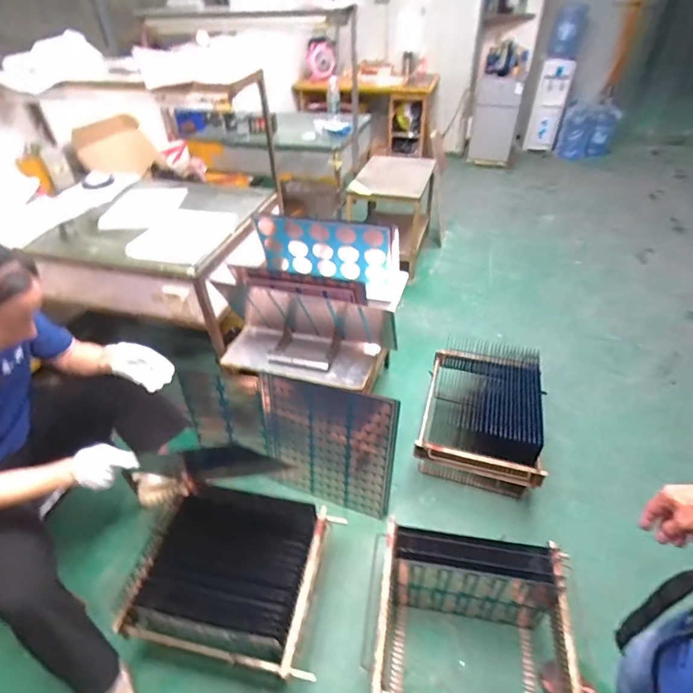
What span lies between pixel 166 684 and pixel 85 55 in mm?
1903

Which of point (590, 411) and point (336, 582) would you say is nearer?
point (336, 582)

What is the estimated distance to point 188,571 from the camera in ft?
3.389

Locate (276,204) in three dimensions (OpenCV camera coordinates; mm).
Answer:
(-271, -548, 1614)

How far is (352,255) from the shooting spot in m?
1.389

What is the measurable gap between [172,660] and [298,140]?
2385mm

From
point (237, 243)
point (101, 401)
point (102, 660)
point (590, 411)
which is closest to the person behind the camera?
point (102, 660)

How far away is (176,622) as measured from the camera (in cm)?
104.6

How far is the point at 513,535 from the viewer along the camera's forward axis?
146.4 cm

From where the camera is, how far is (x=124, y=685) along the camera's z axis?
1052 millimetres

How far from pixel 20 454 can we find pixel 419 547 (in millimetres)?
1104

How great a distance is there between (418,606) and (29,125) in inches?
87.57

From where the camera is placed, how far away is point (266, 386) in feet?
4.406

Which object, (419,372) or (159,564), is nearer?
(159,564)

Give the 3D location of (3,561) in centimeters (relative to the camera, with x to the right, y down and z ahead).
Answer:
(-77.2, 48.5, 94.5)

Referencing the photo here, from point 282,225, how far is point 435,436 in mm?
887

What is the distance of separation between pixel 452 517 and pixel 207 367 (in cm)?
159.8

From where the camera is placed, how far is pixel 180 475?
49.60 inches

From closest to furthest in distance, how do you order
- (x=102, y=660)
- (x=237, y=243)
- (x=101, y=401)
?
1. (x=102, y=660)
2. (x=101, y=401)
3. (x=237, y=243)

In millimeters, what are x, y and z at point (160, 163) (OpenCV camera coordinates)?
(-921, -906, 2073)

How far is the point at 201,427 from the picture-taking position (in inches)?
64.45

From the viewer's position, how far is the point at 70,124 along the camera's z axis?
1.736m

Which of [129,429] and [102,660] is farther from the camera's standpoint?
[129,429]
